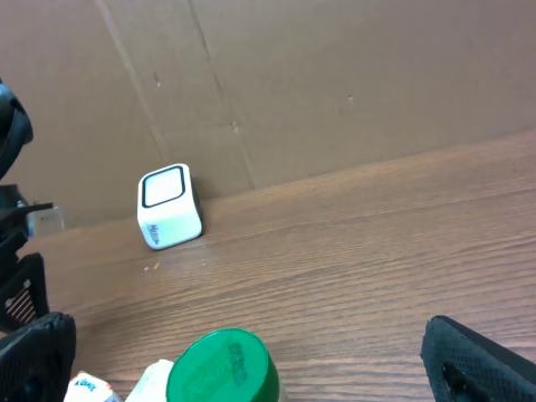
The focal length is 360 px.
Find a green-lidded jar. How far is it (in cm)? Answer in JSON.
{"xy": [223, 372], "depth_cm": 21.8}
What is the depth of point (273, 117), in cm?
59.7
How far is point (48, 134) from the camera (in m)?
0.69
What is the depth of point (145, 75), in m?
0.60
